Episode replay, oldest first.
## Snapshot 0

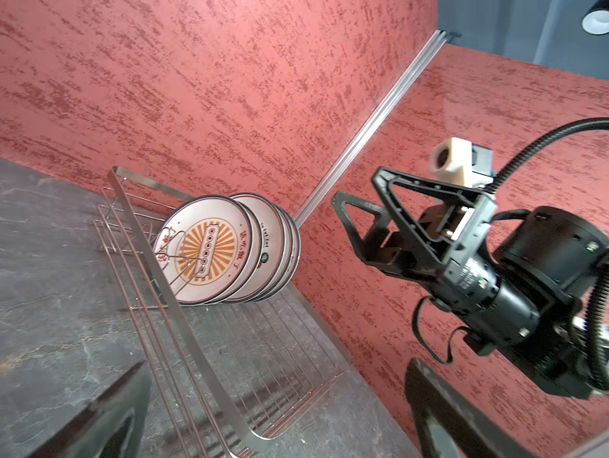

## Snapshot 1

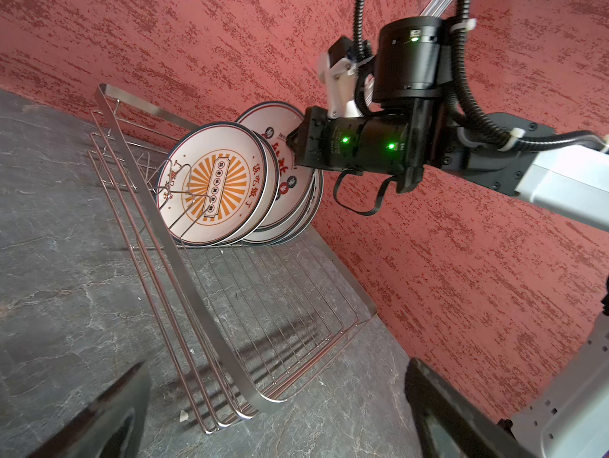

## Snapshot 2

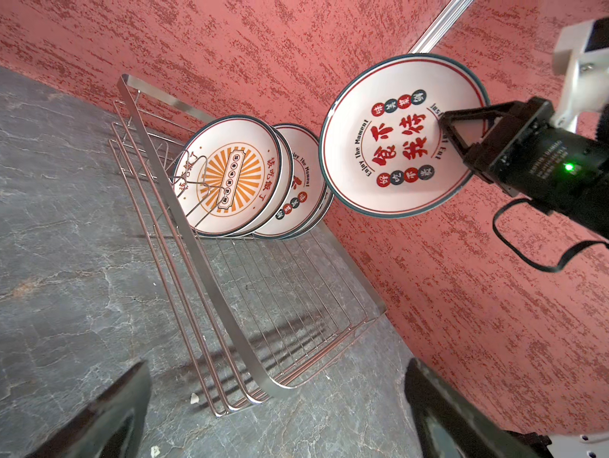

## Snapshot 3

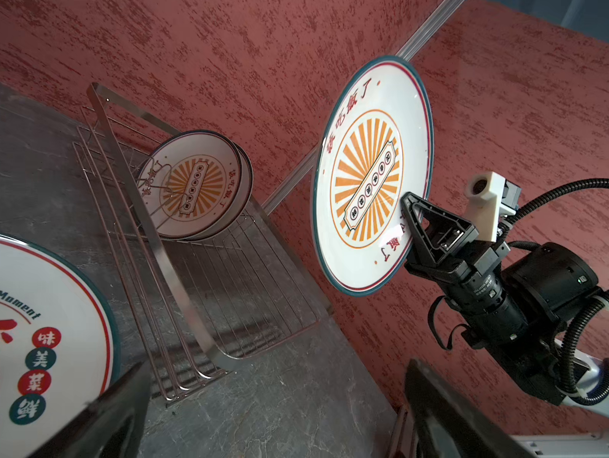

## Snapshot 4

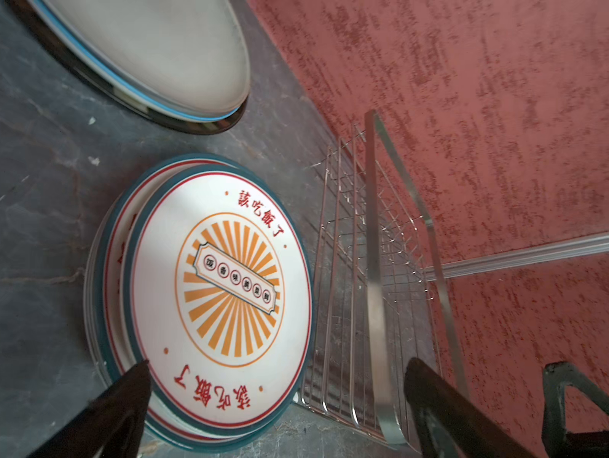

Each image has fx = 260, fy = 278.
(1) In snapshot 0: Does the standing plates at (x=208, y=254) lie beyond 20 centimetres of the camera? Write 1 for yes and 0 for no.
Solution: 1
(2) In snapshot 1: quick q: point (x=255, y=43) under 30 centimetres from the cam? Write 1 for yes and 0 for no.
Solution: 0
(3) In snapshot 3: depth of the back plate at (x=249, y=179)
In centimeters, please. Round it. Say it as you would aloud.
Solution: Forty centimetres
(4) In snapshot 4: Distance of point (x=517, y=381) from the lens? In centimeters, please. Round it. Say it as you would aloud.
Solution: Seventy centimetres
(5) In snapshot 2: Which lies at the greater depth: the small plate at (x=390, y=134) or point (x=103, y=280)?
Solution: The small plate at (x=390, y=134)
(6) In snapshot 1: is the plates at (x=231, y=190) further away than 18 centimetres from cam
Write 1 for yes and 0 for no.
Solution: 1
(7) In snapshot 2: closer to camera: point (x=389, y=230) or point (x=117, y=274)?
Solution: Point (x=117, y=274)
